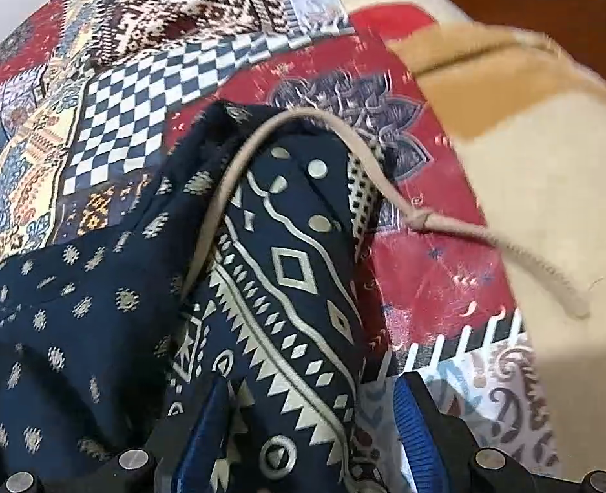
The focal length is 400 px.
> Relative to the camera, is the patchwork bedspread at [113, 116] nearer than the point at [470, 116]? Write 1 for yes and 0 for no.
0
